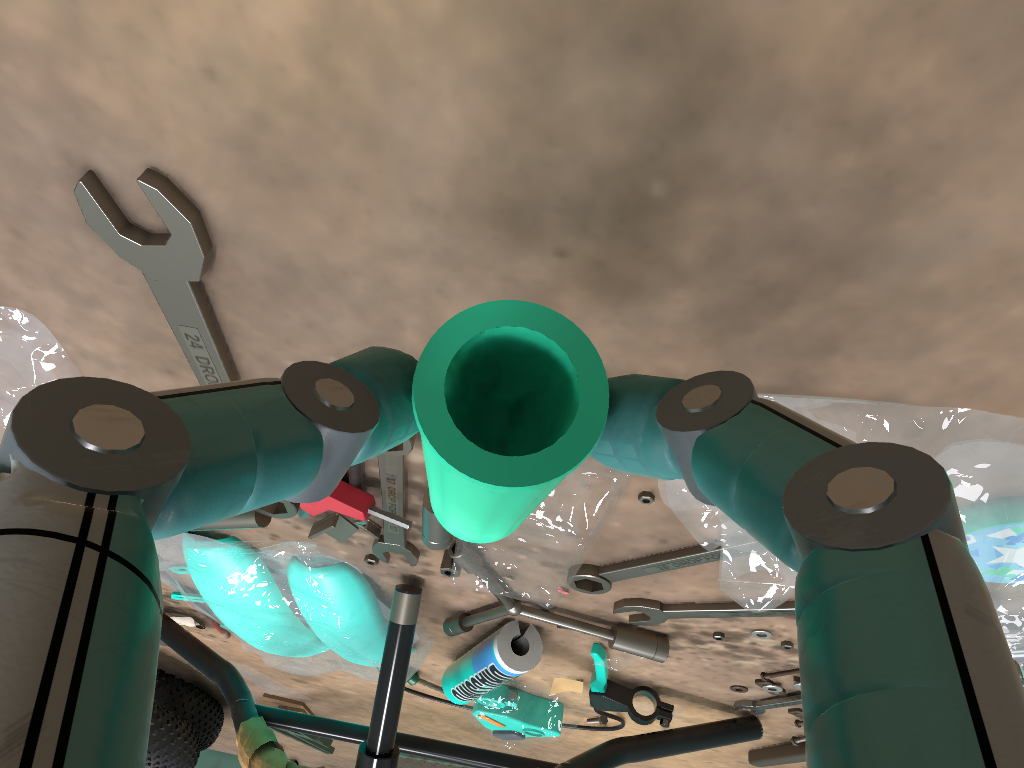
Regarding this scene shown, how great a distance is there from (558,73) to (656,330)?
0.11 m

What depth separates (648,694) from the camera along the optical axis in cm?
66.4

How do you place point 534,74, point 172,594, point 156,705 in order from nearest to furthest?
point 534,74
point 172,594
point 156,705

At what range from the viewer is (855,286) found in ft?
0.80

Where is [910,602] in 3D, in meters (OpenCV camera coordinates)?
(0.037, 0.020, 0.062)

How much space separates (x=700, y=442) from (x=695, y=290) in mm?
168

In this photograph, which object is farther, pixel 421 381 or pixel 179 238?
pixel 179 238

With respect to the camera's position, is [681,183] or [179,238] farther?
[179,238]

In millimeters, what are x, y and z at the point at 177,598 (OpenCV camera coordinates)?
(-339, 217, 678)

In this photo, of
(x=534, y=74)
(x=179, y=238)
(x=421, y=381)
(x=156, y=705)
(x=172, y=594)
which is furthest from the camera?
(x=156, y=705)

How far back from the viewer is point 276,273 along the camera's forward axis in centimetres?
29.3

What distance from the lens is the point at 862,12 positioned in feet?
0.57

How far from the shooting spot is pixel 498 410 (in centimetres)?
17.0

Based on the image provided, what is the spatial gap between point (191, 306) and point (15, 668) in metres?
0.29

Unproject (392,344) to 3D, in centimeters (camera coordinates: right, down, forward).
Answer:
(-5.6, -1.9, 31.7)

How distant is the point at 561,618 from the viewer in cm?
53.5

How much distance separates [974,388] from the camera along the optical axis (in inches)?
10.69

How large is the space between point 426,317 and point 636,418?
0.643 feet

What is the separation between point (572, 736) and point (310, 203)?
0.85m

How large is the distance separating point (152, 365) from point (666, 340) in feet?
0.91

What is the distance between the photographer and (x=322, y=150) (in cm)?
23.8

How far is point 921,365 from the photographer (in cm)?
26.7

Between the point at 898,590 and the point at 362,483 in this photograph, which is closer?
the point at 898,590
